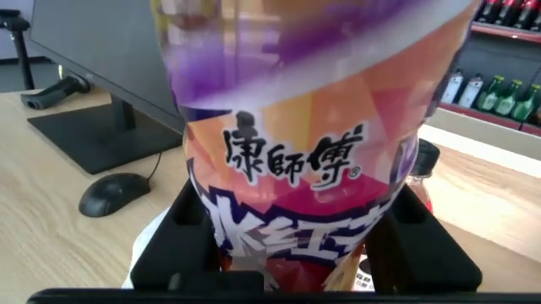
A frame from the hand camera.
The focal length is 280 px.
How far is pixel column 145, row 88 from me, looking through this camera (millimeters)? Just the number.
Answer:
378
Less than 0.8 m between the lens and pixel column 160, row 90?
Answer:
yep
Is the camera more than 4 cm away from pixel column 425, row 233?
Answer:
yep
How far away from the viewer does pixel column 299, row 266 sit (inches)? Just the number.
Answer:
3.1
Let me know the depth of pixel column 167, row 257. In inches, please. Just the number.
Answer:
2.8
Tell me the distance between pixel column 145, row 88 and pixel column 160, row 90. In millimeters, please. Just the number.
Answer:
31
